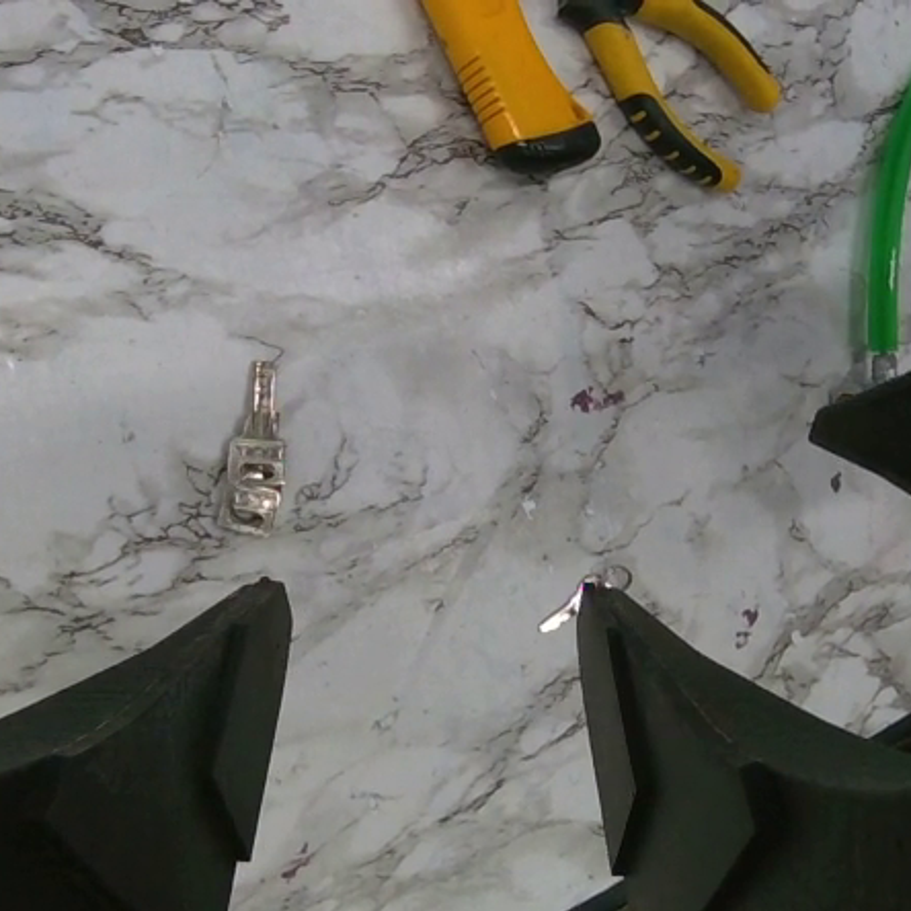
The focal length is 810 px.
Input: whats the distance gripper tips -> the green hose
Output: Around 352 millimetres
